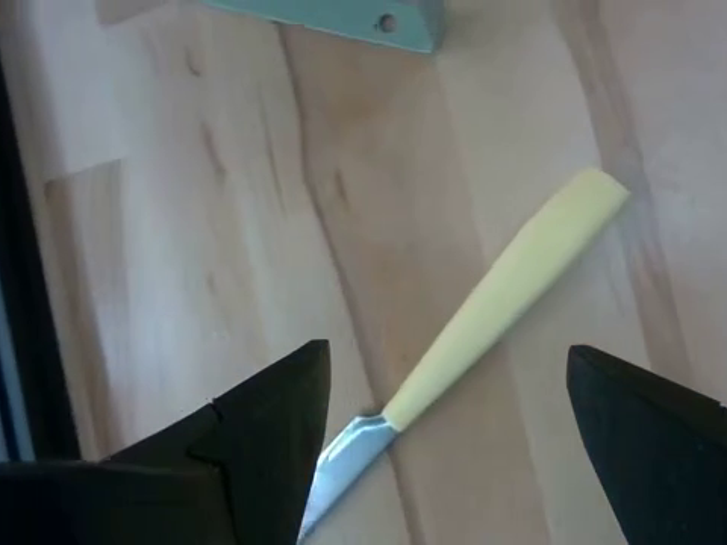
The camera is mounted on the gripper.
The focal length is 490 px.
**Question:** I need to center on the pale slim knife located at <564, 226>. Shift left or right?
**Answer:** The pale slim knife located at <564, 226>? right.

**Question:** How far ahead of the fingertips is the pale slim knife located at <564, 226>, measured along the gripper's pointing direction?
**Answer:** 2.0 in along the approach axis.

